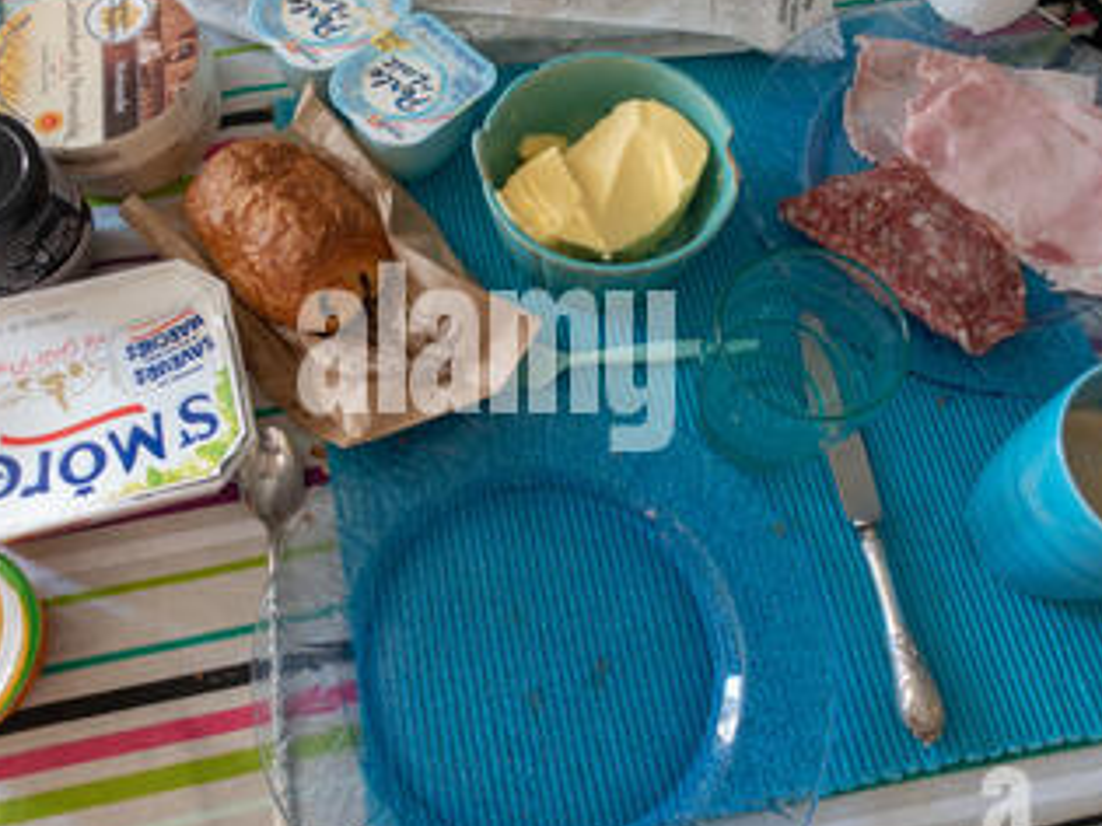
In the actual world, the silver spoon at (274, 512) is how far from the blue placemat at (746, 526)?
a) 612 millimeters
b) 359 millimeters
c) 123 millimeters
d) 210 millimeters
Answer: d)
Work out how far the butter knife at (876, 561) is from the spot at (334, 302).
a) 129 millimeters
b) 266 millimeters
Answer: b)
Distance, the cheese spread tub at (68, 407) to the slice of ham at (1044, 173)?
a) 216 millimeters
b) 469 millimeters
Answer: b)
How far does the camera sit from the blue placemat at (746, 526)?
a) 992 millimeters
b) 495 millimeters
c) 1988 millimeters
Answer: b)
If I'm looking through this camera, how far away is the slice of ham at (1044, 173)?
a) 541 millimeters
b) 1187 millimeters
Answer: a)
